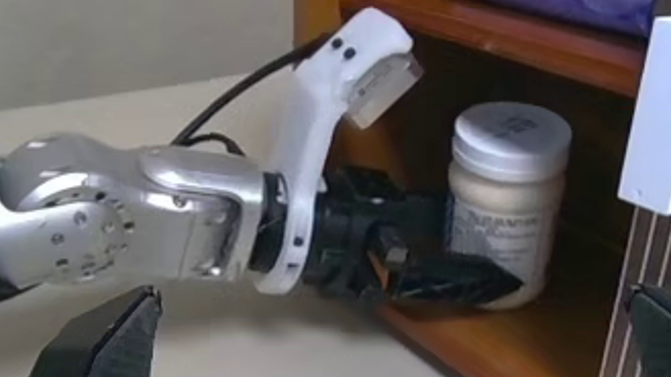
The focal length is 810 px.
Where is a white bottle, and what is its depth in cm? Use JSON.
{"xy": [510, 145], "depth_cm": 34.9}
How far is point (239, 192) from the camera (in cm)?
32.6
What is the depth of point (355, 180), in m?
0.363
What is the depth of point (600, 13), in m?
0.314
